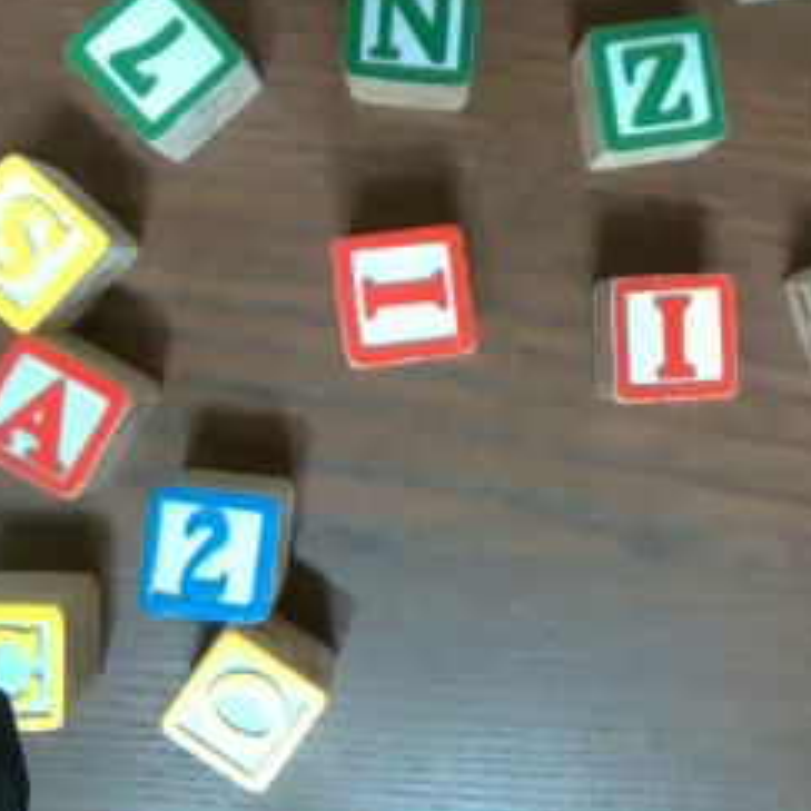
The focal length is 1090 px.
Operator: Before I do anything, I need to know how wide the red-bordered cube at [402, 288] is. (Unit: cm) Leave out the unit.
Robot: 3.0
